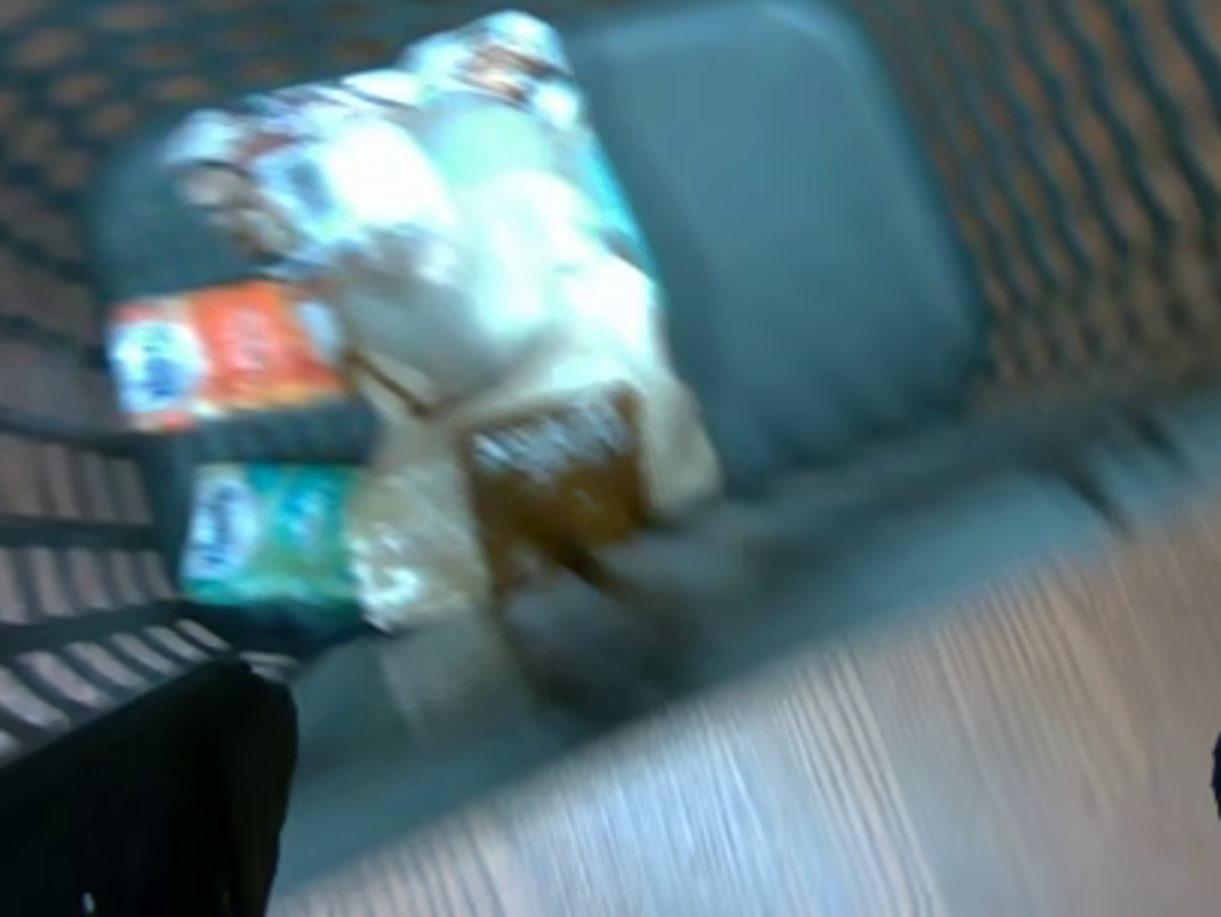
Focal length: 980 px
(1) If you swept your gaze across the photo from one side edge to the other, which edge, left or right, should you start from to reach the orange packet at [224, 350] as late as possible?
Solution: right
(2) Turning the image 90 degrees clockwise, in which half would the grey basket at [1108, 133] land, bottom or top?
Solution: bottom
